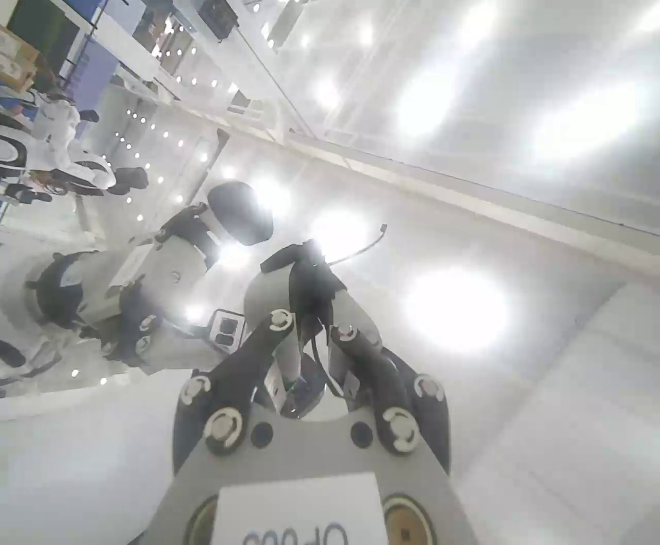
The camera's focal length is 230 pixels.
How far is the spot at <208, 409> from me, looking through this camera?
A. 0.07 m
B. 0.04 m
A
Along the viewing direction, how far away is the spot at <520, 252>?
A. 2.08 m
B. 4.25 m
A
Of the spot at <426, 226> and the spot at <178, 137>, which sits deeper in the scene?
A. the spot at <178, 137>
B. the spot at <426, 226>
A
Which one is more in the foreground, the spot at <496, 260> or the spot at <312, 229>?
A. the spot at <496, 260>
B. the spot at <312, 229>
A
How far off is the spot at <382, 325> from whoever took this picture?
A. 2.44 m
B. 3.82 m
A
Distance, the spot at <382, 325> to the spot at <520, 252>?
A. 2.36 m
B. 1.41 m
B
